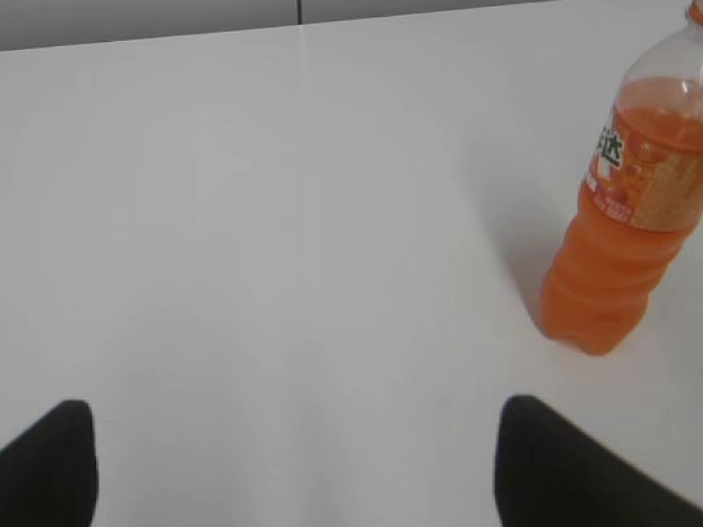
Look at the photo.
> Ignoring left-right and up-down, how far ahead of the fingers along the tool axis is the bottle seen at (640, 204) in inches?
8.6 inches
> how much do we shift the wrist sideways to center the fingers on the bottle seen at (640, 204)
I need it in inches.
7.0 inches right
